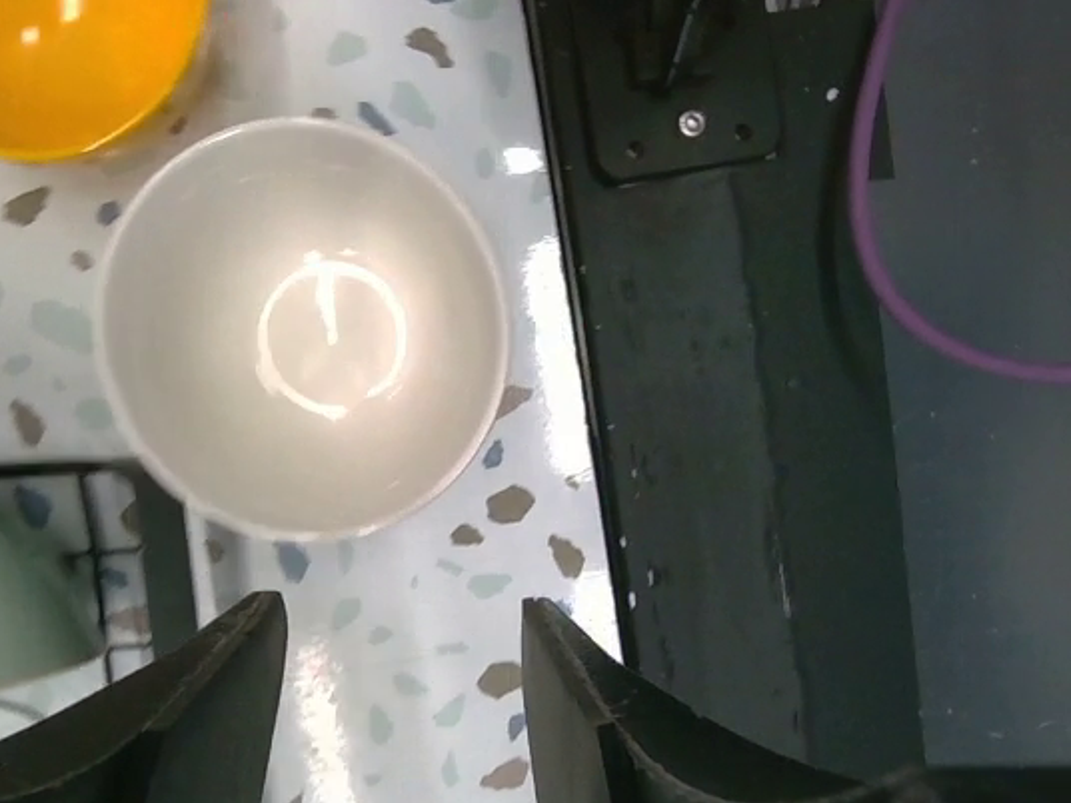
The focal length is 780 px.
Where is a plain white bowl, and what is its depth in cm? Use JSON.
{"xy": [304, 320], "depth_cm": 28.0}
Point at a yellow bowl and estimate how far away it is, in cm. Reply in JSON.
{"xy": [20, 76], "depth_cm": 26.1}
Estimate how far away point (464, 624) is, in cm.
31.1
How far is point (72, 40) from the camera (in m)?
0.265
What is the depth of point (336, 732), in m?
0.314
